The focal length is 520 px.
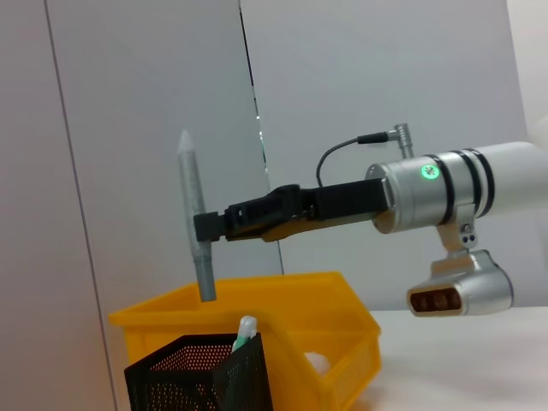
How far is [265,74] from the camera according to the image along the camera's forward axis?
892 millimetres

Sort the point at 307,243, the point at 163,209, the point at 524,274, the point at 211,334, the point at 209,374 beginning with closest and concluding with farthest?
1. the point at 209,374
2. the point at 211,334
3. the point at 163,209
4. the point at 524,274
5. the point at 307,243

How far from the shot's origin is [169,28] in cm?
72.7

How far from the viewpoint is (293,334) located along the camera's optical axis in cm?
55.2

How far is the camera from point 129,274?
0.593 meters

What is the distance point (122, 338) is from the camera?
0.572 m

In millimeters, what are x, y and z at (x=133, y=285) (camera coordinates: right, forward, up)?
(-153, 595, -89)

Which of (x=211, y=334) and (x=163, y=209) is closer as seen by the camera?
(x=211, y=334)

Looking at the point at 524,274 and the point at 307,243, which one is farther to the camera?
the point at 307,243

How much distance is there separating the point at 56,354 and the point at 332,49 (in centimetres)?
60.4

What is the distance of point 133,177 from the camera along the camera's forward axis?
61.9cm

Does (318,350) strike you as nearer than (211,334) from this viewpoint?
No

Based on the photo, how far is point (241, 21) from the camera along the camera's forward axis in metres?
0.899

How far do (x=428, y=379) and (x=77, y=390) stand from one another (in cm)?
34.8

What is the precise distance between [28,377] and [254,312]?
0.223 meters

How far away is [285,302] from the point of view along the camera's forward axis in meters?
0.552

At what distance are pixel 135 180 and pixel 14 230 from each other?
170 millimetres

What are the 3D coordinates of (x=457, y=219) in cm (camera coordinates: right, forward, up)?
(14.8, 40.9, -0.9)

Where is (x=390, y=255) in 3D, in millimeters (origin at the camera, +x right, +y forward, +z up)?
(193, 827, -76)

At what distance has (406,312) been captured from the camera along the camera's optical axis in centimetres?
77.9

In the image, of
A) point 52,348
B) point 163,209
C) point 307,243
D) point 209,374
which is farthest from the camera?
point 307,243

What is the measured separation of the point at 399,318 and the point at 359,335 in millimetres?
268

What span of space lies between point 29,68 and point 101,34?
0.393 feet
